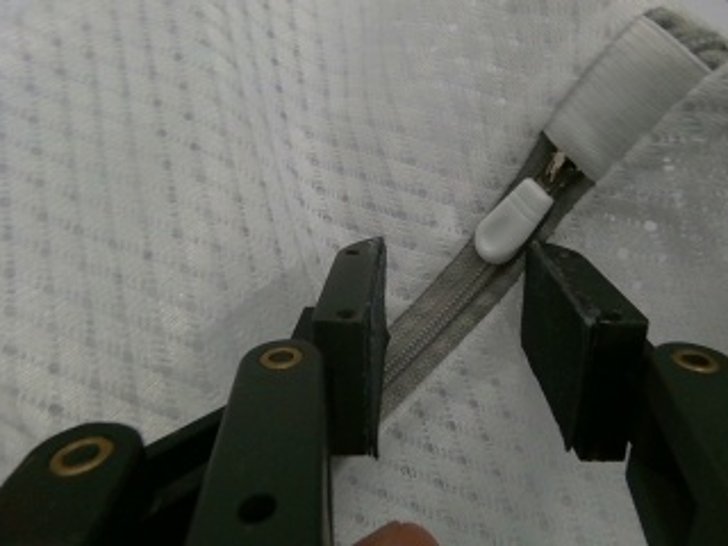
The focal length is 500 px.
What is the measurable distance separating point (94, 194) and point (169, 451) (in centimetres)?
8.8

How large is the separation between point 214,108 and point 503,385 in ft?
0.36

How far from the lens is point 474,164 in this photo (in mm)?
124

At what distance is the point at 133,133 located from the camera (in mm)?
140

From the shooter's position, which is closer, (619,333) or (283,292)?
(619,333)

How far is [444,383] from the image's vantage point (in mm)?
118

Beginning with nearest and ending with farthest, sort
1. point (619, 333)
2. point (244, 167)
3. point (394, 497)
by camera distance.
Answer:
point (619, 333) → point (394, 497) → point (244, 167)

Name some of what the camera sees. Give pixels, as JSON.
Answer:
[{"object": "mesh laundry bag", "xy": [155, 171]}]

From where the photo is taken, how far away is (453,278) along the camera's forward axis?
128 millimetres

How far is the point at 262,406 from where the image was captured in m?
0.06

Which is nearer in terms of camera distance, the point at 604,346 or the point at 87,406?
the point at 604,346

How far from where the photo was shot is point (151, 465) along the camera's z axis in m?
0.06

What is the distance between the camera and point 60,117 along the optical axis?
0.472ft

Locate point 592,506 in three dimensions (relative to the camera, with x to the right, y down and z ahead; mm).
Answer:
(50, 51, 103)

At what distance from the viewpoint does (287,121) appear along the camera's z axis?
0.503ft

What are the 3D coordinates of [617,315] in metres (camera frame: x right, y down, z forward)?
(0.039, 0.006, 0.073)

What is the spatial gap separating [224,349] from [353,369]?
0.05m

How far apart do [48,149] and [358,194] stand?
3.31 inches
